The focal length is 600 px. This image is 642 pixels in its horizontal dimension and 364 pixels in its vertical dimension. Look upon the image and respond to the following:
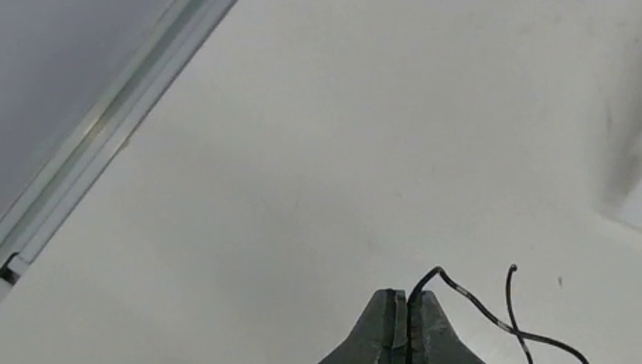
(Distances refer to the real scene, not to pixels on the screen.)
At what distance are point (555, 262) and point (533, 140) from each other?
0.287 ft

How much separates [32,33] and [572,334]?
0.387 m

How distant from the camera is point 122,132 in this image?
45.1 cm

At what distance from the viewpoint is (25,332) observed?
1.390 ft

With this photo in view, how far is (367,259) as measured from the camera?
0.407m

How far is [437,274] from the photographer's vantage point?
39.8 cm

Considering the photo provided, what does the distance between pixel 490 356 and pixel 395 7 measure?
0.260 metres

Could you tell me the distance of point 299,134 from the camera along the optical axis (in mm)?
433

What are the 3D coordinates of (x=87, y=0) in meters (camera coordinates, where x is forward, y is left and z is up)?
(0.407, 0.143, 0.112)

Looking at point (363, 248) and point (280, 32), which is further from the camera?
point (280, 32)

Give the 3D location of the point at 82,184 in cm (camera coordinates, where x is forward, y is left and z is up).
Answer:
(44.8, 16.6, -0.3)

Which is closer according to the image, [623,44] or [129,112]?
[623,44]

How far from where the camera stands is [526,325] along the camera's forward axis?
0.382m

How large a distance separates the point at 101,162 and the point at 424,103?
9.12 inches

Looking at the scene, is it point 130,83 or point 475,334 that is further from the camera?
point 130,83

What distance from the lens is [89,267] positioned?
42.9cm

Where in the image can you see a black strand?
(468, 295)

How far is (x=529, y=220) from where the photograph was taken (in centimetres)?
39.9
